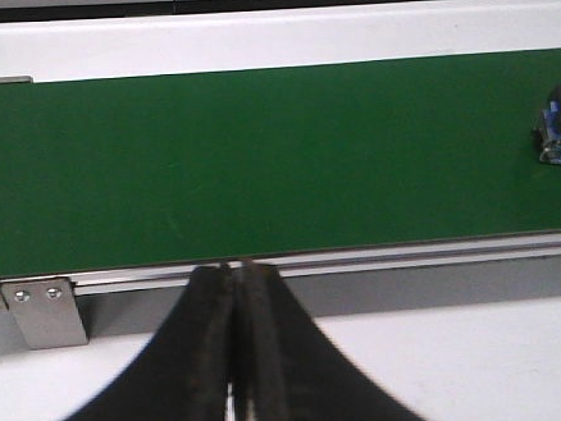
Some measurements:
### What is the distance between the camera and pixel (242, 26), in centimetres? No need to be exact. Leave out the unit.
55

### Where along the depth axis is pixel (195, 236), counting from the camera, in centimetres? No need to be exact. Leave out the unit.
33

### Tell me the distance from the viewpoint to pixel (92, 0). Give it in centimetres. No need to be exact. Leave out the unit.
54

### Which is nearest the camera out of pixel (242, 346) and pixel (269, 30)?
pixel (242, 346)

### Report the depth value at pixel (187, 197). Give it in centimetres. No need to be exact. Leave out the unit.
34

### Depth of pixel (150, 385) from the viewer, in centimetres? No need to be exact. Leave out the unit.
8

